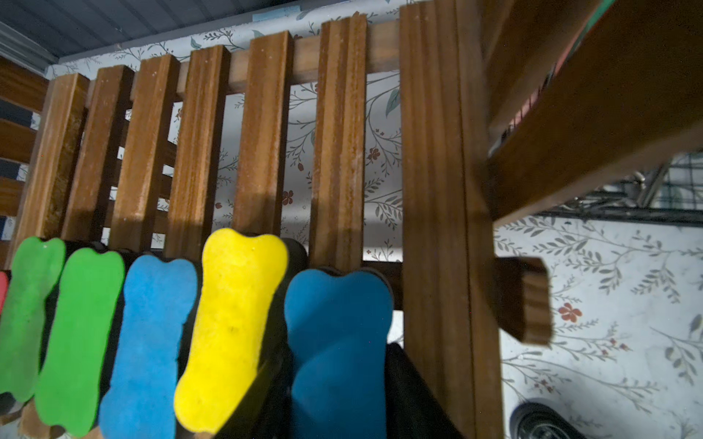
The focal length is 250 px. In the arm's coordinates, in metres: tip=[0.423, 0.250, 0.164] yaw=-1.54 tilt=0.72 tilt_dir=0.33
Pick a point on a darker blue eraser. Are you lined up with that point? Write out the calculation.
Darker blue eraser: at (339, 323)
Where the gripper would land, going straight down: (341, 355)
Offset right in the picture ≈ 0.003 m
Offset up in the picture ≈ 0.013 m
Picture right, in the arm's axes = (cos(yaw), sin(yaw)) = (cos(-1.54), sin(-1.54)) = (0.031, -1.000)
Picture up, in the arm's axes = (-sin(yaw), cos(yaw)) = (1.000, 0.031)
Move = offset right · picture right + offset up · picture up = 0.003 · (0.031, -1.000) + 0.013 · (1.000, 0.031) = (0.013, -0.003) m
Target = tip + move = (0.423, 0.250) + (0.013, -0.003) = (0.436, 0.247) m
Distance to move = √(0.013² + (-0.003)²) = 0.013 m
Lined up (within 0.02 m)? 0.013 < 0.02, so yes
